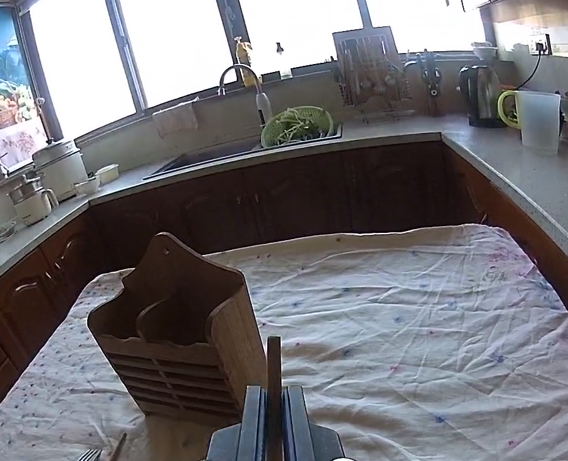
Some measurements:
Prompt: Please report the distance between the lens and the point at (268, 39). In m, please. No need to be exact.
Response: 1.8

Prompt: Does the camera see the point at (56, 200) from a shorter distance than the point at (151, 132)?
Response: yep

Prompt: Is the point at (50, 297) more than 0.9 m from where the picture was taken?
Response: yep

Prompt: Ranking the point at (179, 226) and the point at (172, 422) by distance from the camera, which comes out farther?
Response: point at (179, 226)

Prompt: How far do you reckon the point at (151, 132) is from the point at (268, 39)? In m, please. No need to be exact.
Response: 0.8

